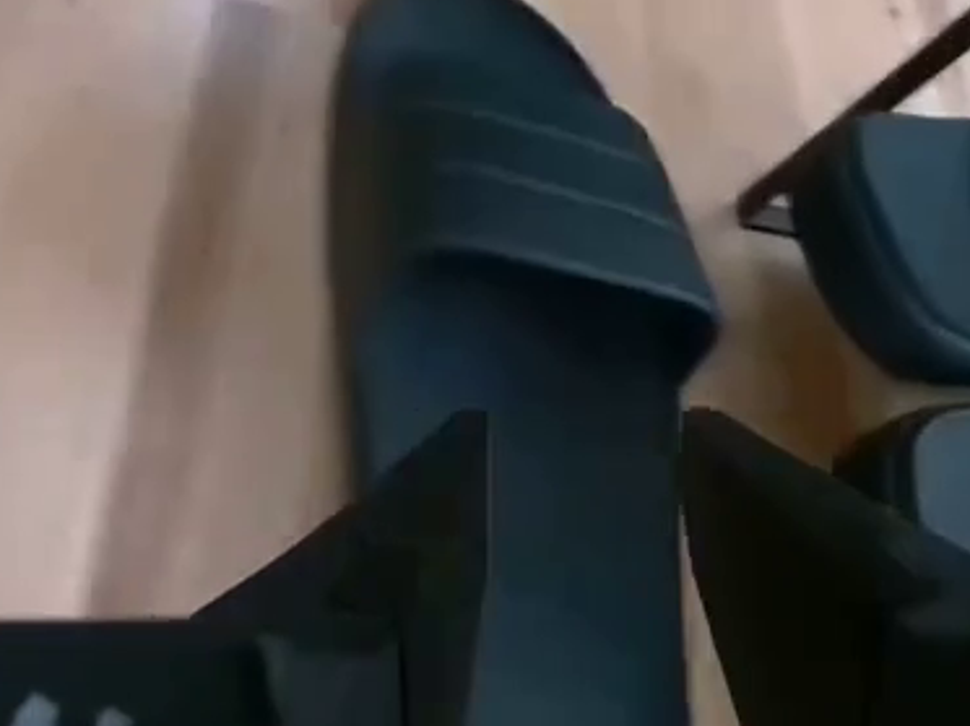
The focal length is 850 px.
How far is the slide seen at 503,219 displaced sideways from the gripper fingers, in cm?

left by 1.4 cm

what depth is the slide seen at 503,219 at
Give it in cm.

18.5 cm

